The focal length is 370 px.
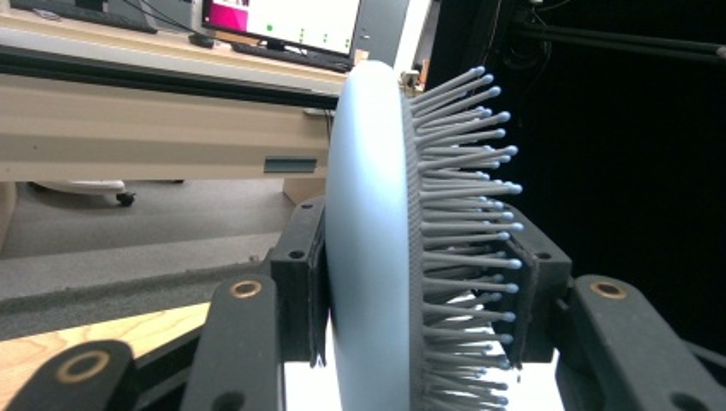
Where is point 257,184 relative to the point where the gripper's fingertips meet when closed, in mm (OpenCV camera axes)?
(-610, -131, 1992)

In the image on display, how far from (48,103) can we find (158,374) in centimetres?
122.5

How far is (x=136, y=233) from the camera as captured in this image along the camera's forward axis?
4.702 feet

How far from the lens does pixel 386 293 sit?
72 millimetres

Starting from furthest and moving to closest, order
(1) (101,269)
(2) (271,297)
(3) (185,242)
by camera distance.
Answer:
1. (3) (185,242)
2. (1) (101,269)
3. (2) (271,297)

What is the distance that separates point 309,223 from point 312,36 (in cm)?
161.2

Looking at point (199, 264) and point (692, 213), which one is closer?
point (692, 213)

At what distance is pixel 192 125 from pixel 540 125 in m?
1.152

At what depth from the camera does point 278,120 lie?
130.3cm

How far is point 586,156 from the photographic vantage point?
1148mm

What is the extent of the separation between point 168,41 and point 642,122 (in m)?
1.378

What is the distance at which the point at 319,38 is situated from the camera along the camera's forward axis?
1.547m

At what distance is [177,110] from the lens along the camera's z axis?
3.682 feet

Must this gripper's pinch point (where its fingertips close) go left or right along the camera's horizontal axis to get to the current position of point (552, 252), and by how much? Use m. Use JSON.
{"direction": "right", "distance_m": 0.031}

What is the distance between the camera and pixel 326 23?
5.031ft

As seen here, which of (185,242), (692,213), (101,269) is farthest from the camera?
(185,242)

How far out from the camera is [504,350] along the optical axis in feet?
0.269

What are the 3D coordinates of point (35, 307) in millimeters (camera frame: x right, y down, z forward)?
(-926, 286, 1039)

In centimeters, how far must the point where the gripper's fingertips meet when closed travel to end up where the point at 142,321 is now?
30.9

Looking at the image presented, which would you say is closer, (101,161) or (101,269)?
(101,161)

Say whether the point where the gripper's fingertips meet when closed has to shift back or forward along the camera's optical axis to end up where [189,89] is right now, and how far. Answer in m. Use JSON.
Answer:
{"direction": "forward", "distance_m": 0.720}

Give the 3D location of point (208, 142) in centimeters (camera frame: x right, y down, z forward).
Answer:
(-51.3, -20.7, 122.1)

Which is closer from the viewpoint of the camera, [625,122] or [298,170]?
[625,122]

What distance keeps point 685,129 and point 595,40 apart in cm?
34.4

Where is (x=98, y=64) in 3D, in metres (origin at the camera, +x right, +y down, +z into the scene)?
(-0.532, -0.284, 0.739)

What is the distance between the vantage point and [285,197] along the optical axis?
6.662ft

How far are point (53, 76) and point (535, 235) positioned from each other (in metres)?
0.911
